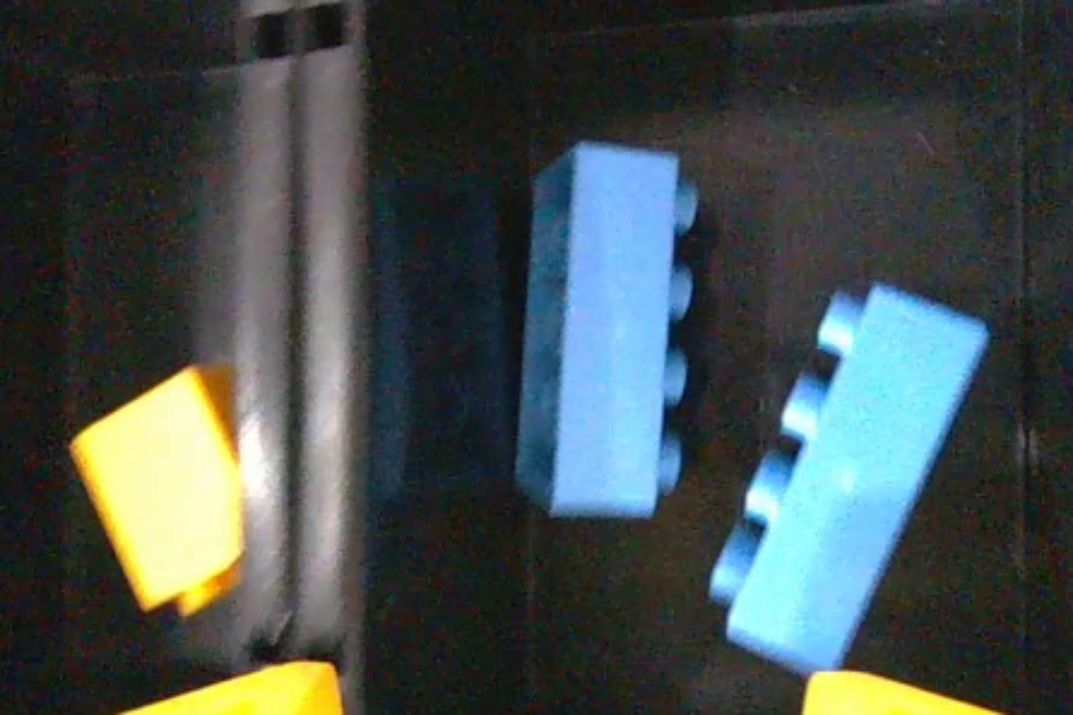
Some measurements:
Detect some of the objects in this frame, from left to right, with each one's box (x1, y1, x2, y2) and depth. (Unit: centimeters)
1. yellow toy brick: [70, 366, 243, 614], 19.1 cm
2. blue toy brick: [515, 142, 695, 518], 16.6 cm
3. blue toy brick: [710, 286, 986, 674], 15.7 cm

